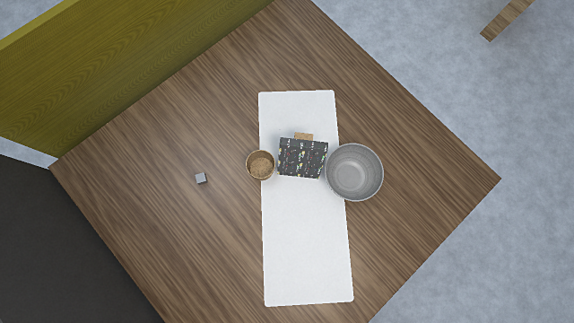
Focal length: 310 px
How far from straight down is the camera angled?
~14 degrees

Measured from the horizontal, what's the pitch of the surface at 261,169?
~0 degrees

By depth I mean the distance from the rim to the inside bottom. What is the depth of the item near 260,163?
~0.052 m

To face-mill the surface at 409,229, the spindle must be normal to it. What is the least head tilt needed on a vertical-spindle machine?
~0 degrees

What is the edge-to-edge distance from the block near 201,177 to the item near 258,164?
~0.109 m

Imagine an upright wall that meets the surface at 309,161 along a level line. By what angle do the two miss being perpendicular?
~73 degrees

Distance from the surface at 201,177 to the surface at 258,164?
~0.150 m

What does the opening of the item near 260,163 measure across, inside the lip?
~0.069 m

